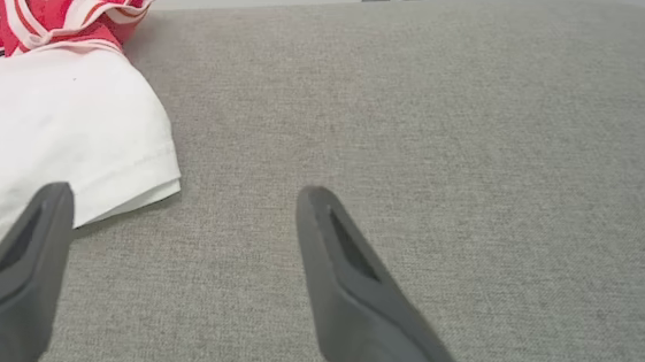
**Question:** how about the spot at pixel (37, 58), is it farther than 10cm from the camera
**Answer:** yes

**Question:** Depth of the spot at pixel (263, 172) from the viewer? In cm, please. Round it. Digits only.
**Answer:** 28

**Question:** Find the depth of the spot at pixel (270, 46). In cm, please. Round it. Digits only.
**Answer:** 38

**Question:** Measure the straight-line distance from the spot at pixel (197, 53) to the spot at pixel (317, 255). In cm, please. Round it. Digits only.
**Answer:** 29

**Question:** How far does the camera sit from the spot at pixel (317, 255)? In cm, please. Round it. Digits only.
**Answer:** 10

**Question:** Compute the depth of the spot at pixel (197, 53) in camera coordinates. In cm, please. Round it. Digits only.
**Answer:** 36

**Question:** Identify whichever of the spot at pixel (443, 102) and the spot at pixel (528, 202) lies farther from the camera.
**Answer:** spot at pixel (443, 102)

